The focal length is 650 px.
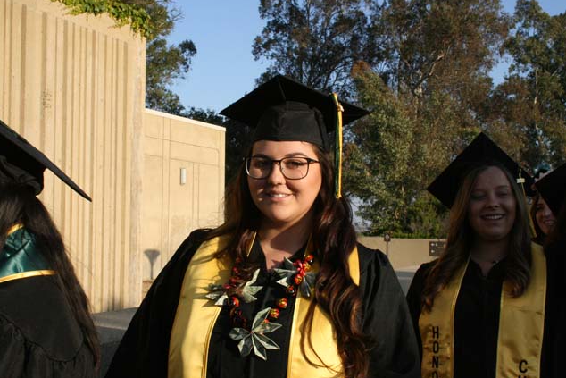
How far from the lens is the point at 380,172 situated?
999 inches

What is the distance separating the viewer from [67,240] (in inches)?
330

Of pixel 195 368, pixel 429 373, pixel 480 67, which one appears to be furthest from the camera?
pixel 480 67

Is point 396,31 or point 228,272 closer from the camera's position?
point 228,272

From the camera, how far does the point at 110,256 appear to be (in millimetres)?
9137

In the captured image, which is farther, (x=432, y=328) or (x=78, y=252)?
(x=78, y=252)

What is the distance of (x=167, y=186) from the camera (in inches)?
580

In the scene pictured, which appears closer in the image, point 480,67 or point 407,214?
point 407,214

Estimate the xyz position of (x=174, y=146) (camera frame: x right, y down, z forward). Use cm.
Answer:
(-252, -99, 1492)

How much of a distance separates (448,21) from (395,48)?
3.27 metres

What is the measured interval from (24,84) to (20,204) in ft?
20.5

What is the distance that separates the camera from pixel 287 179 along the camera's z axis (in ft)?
7.73

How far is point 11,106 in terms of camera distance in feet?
24.6

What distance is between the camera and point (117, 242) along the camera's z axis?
9.23 meters

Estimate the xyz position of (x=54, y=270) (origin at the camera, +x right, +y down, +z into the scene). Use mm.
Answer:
(-712, 254, 1994)

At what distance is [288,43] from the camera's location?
35.3 meters

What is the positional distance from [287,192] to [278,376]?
0.65 meters

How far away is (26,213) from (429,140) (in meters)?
25.8

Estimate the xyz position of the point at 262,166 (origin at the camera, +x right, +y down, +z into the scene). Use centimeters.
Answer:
(-8, -8, 242)

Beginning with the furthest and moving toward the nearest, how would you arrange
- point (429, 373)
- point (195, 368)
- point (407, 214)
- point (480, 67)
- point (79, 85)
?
point (480, 67) > point (407, 214) > point (79, 85) > point (429, 373) > point (195, 368)

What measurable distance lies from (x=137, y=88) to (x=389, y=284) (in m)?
7.83

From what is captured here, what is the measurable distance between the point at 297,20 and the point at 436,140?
1242 centimetres

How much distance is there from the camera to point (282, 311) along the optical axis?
2.34 m
